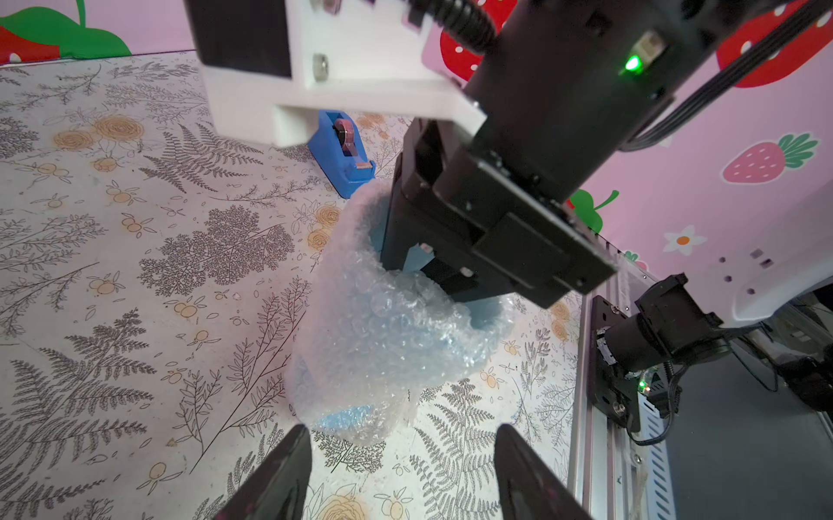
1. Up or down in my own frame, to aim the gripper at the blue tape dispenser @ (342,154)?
up
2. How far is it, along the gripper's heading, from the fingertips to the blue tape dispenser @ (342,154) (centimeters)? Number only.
33
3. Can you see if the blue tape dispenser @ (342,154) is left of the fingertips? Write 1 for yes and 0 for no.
1
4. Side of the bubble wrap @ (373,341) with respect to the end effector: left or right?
left
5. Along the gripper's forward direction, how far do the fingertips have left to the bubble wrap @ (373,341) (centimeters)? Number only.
4
